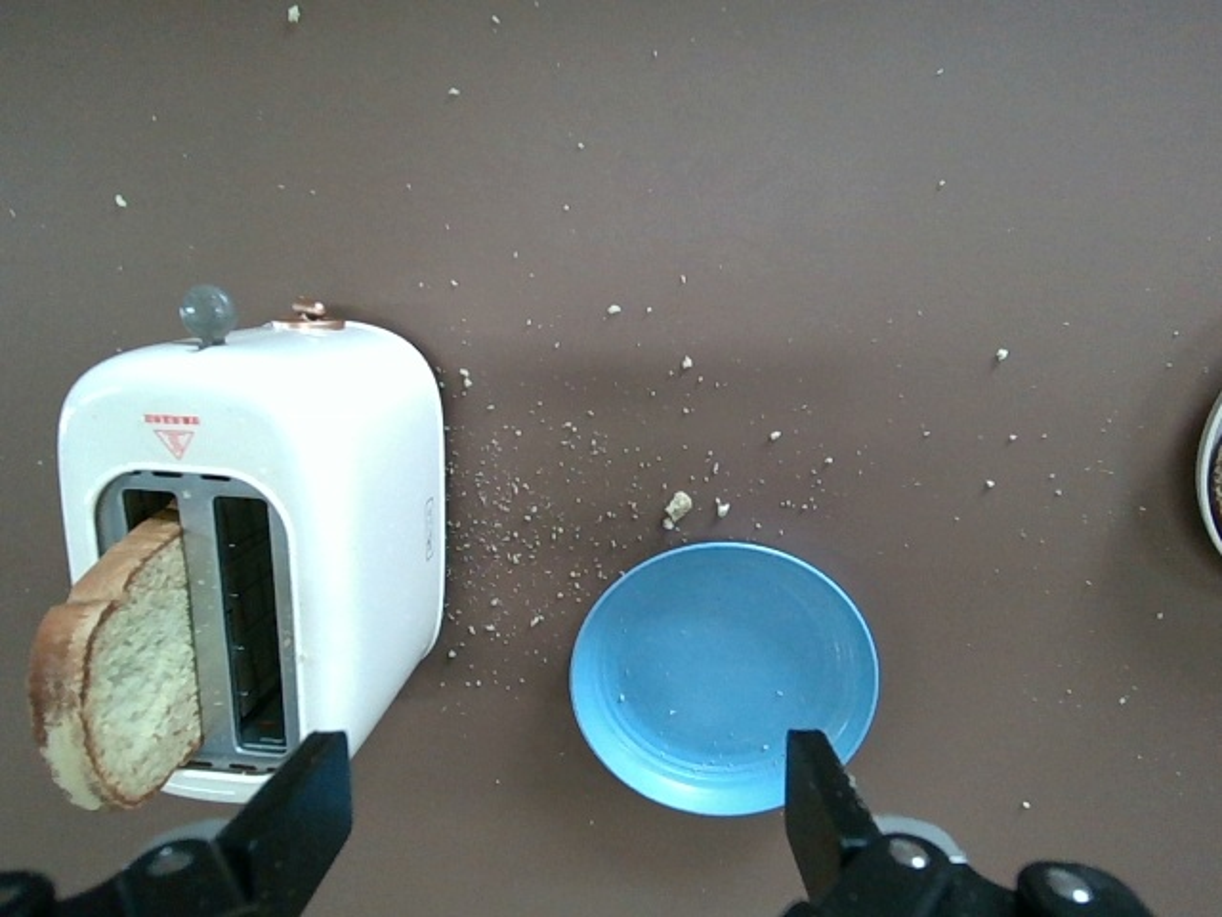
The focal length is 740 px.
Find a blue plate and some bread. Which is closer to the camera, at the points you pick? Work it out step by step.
Blue plate: pixel (722, 648), depth ≈ 49.1 cm
Bread: pixel (111, 660), depth ≈ 28.5 cm
Compare the depths: 28.5 < 49.1
Closer to the camera: bread
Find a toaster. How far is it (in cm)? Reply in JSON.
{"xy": [291, 434], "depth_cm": 30.8}
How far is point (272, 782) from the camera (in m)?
0.127
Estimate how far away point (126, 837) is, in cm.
57.4
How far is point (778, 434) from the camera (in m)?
0.457
